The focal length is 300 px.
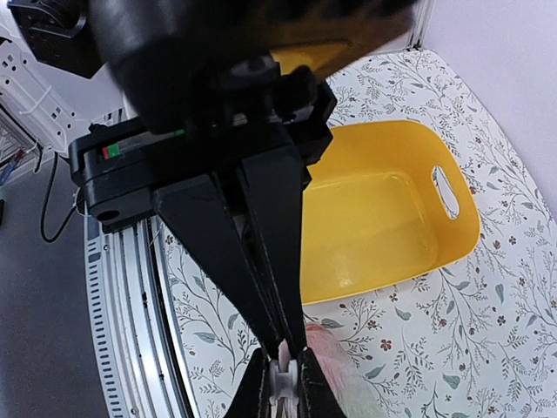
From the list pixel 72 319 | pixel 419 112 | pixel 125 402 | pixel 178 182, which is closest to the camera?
pixel 178 182

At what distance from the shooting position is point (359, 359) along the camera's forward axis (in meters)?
0.356

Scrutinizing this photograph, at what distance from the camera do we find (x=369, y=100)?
1.813ft

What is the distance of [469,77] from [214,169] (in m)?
0.717

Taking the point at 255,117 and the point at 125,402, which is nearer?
the point at 255,117

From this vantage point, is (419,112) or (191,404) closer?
(191,404)

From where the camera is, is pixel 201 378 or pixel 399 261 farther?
pixel 399 261

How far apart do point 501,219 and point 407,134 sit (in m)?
0.242

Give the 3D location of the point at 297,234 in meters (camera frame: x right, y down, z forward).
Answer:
(0.006, 0.009, 0.096)

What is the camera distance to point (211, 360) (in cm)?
36.8

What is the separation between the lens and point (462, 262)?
39.9 centimetres

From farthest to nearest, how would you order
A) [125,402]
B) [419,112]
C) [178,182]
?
[419,112]
[125,402]
[178,182]

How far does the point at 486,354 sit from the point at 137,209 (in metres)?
0.483

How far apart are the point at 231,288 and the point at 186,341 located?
0.357 meters

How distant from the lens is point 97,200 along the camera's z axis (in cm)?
7.7

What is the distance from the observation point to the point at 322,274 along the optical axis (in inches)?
16.05

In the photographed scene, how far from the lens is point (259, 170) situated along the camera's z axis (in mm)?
91

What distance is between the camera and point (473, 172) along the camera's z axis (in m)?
0.465

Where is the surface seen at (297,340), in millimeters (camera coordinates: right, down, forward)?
(6, 46, 97)

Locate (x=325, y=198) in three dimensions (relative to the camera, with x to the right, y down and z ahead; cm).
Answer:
(7.1, -1.3, 45.9)

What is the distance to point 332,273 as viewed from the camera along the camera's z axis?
40.8 centimetres

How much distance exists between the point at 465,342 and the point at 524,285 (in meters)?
0.155

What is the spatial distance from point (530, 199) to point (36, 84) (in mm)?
825
